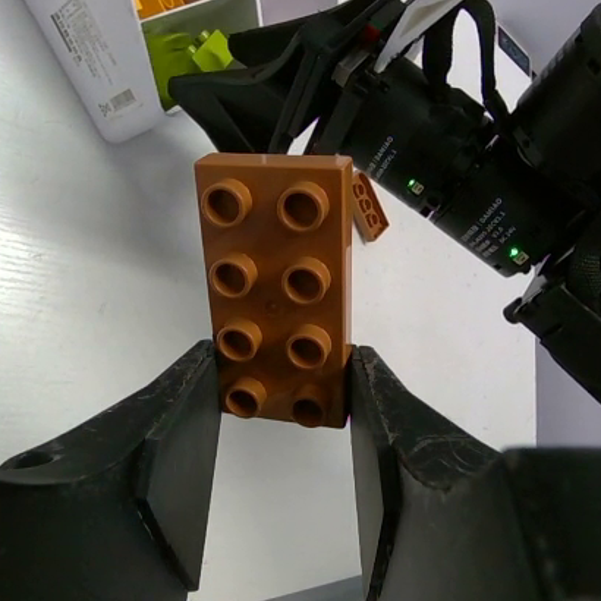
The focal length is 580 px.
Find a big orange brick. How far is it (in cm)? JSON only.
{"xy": [277, 289], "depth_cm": 12.7}
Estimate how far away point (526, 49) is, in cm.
88.2
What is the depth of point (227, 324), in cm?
13.1
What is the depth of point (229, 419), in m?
0.428
